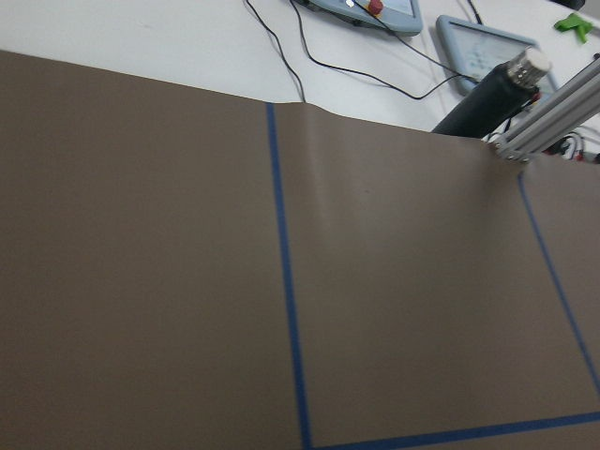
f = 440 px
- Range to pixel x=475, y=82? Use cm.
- The camera is 78 centimeters from pixel x=475, y=82.
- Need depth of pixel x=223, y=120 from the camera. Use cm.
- Its depth is about 51 centimeters.
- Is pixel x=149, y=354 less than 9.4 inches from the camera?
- nope
